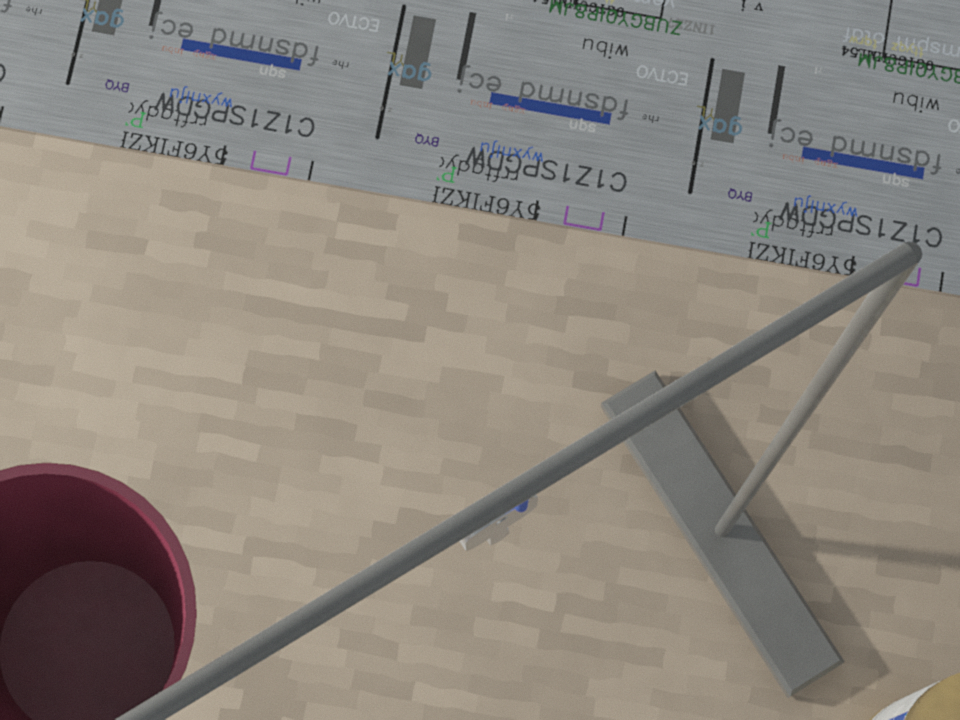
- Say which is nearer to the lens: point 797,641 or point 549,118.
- Point 797,641
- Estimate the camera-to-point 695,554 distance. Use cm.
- 103.1 cm
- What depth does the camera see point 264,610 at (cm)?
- 102.6 cm
